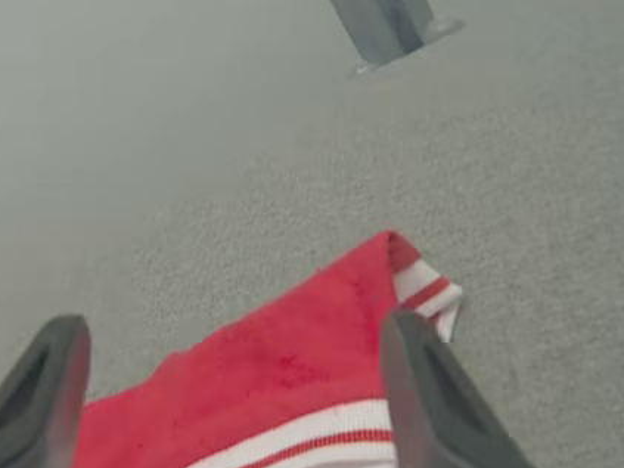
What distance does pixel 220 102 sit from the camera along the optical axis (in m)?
0.697

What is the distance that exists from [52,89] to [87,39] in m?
0.068

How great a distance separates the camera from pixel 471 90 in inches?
11.81

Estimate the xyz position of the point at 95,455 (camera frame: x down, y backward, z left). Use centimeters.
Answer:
(6.6, -20.9, 6.5)

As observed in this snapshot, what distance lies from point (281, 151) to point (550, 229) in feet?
0.521

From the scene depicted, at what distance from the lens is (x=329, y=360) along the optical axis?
0.187 metres

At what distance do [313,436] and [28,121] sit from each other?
64.2cm

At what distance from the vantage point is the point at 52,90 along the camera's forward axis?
0.696 meters

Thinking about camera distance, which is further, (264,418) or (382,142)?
(382,142)

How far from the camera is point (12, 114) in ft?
2.336

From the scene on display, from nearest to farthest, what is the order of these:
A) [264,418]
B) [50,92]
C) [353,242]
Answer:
[264,418] < [353,242] < [50,92]

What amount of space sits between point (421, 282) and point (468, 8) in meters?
0.487

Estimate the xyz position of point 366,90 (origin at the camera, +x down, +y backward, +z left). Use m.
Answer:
(-0.067, -0.350, -0.024)

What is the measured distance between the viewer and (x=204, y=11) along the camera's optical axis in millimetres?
645

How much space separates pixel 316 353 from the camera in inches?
7.49

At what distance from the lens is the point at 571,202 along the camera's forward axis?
0.724 ft

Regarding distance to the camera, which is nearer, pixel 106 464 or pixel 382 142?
pixel 106 464

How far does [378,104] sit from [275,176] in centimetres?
5.7

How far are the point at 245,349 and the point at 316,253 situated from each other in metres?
0.068

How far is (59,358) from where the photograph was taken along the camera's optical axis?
91mm

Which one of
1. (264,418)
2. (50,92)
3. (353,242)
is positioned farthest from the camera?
(50,92)

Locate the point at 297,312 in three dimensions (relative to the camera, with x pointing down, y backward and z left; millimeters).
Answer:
(21, -199, 5)

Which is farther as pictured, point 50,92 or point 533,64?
point 50,92
